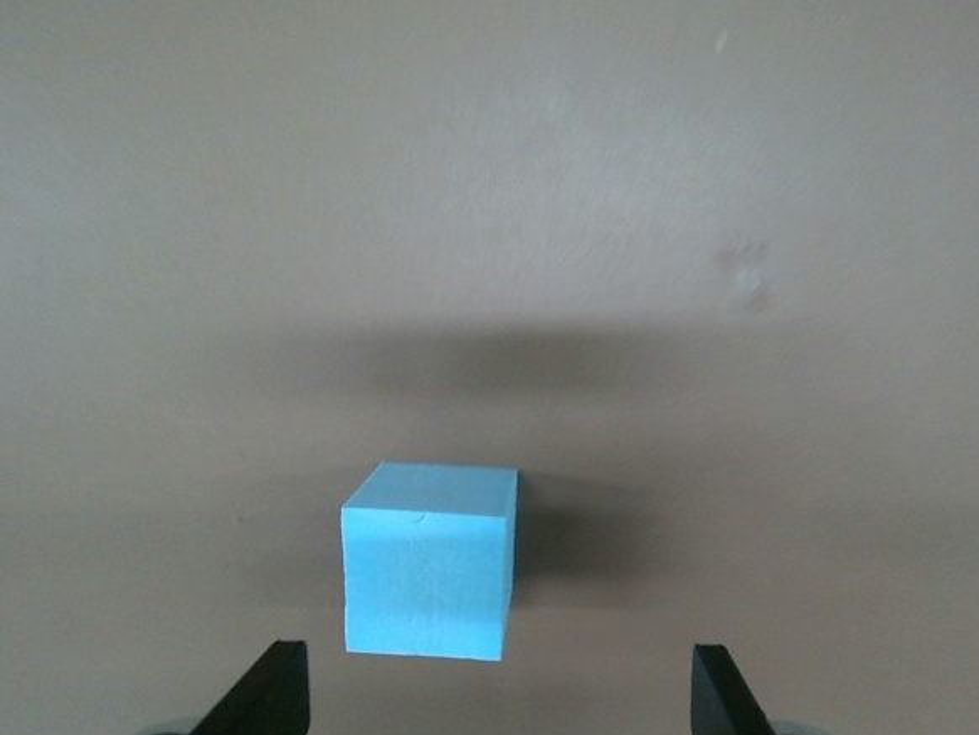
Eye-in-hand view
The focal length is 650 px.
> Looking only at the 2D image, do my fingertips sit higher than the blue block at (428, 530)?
No.
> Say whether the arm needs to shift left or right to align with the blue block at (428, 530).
Relative to the gripper, the blue block at (428, 530) is on the left.
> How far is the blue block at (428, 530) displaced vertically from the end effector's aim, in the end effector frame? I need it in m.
In the tool frame, the up-or-down offset from the tool line to the blue block at (428, 530) is 0.009 m up.
